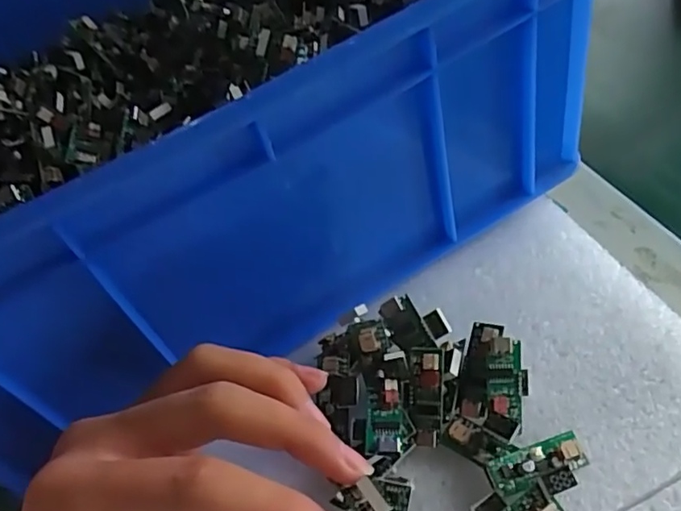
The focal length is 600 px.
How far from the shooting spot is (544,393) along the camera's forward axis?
0.782ft

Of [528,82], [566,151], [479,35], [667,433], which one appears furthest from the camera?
[566,151]

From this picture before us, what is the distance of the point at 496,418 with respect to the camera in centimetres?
21.8

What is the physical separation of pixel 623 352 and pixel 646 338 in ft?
0.038

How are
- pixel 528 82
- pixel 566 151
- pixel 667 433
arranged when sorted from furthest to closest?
pixel 566 151 > pixel 528 82 > pixel 667 433

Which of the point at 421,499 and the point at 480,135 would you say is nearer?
the point at 421,499

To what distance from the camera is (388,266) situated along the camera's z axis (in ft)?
1.003

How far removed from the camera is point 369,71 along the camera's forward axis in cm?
22.4

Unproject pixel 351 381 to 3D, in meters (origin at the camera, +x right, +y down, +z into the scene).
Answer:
(0.006, 0.053, 0.246)

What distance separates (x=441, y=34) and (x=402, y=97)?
26mm

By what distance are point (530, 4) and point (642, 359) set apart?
0.491ft

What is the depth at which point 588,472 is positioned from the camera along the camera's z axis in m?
0.211

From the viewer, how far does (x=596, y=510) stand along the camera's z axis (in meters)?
0.200

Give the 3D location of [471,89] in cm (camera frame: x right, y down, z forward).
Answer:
(5.9, -7.2, 26.9)

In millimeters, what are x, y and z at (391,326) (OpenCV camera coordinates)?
(23, 31, 257)

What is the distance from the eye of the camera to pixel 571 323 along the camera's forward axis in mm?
261

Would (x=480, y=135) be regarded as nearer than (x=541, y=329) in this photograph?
No

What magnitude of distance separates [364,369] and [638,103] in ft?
1.579

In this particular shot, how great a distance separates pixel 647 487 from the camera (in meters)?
0.201

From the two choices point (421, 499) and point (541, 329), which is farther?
point (541, 329)

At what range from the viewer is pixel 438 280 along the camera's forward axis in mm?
298

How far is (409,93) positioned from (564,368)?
130 mm

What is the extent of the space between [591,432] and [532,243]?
0.107 metres
